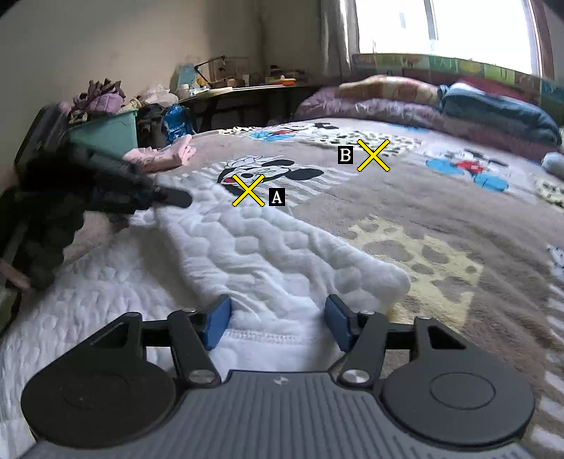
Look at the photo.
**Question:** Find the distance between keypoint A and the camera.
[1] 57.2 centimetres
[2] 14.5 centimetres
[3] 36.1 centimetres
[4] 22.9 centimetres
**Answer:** [3] 36.1 centimetres

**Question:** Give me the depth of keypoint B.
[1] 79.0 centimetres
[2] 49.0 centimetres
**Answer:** [2] 49.0 centimetres

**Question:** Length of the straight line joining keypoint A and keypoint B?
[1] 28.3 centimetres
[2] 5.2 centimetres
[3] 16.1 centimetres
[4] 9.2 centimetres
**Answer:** [1] 28.3 centimetres

